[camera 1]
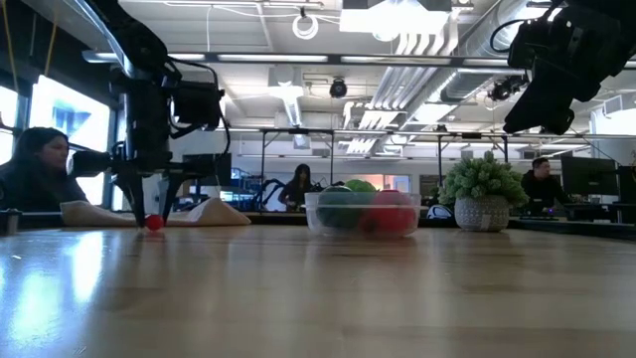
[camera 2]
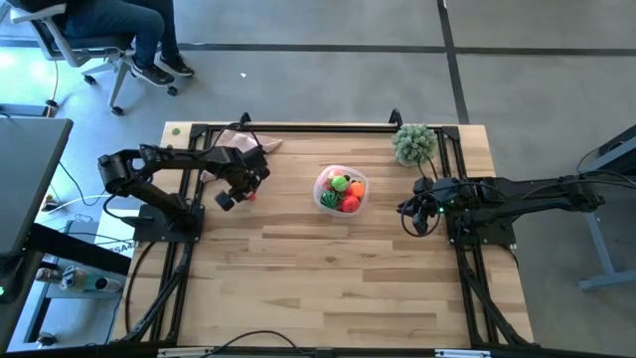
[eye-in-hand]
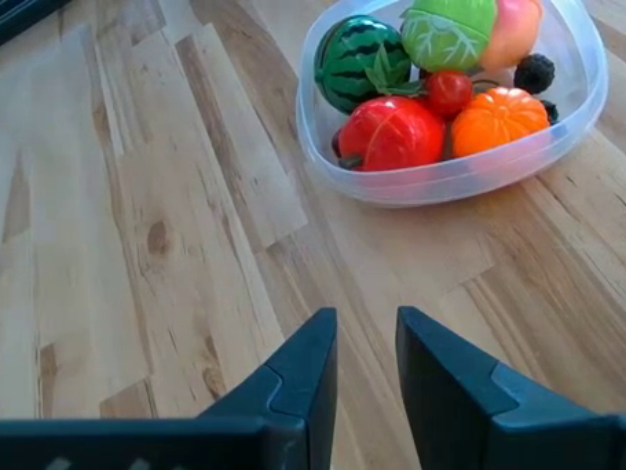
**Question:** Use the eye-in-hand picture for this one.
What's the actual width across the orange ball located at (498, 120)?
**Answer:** 3.2 centimetres

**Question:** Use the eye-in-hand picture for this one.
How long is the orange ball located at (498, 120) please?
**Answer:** 5.2 centimetres

